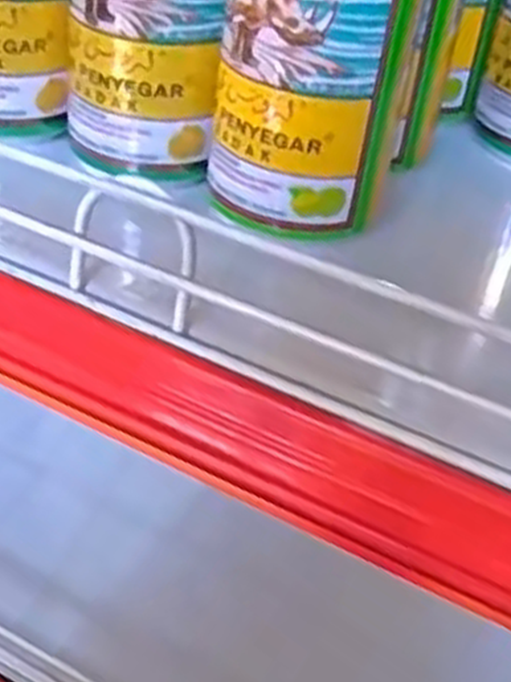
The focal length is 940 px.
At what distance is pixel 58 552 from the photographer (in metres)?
0.540

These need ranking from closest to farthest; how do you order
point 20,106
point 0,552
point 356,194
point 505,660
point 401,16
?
point 401,16
point 356,194
point 20,106
point 505,660
point 0,552

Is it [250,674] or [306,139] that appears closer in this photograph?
[306,139]

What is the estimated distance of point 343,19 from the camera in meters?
0.287

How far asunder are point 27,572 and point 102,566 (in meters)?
0.043

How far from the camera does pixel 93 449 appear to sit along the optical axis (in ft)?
1.980

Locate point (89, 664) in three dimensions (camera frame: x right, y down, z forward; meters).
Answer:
(-0.085, 0.164, 0.475)

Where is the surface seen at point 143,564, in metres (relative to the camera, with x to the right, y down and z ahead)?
(-0.064, 0.128, 0.536)

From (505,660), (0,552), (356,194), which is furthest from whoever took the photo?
(0,552)

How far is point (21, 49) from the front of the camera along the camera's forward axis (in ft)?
1.157

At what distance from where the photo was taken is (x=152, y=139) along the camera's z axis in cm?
34.5

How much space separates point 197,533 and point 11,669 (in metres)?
0.136

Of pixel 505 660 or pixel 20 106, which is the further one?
pixel 505 660

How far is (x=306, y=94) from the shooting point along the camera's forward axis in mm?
303

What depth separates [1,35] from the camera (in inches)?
13.65

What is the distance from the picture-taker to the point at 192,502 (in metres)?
0.569

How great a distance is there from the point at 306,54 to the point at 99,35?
8.0cm

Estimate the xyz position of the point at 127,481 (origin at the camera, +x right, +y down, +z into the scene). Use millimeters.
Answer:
(-80, 88, 585)

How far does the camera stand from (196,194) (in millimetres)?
365

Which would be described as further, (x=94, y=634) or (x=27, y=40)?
(x=94, y=634)

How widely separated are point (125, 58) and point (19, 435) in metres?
0.333

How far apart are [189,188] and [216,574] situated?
0.252 m

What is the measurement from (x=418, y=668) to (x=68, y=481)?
0.243 m
